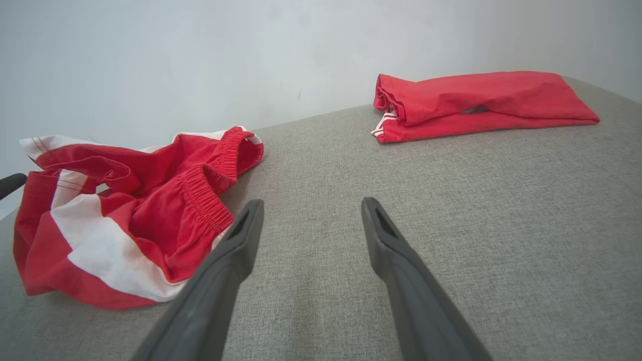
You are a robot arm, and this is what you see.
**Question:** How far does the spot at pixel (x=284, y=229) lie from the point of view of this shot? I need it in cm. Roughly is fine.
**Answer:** roughly 20 cm

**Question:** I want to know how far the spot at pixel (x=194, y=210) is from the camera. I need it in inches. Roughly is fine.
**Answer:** roughly 7 in

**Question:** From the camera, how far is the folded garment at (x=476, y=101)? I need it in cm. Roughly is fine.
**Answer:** roughly 24 cm

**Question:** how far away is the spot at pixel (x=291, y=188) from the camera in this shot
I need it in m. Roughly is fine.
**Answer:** roughly 0.24 m

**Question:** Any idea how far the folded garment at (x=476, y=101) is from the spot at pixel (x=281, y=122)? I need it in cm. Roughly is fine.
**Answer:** roughly 43 cm

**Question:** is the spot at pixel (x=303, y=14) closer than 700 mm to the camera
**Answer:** yes

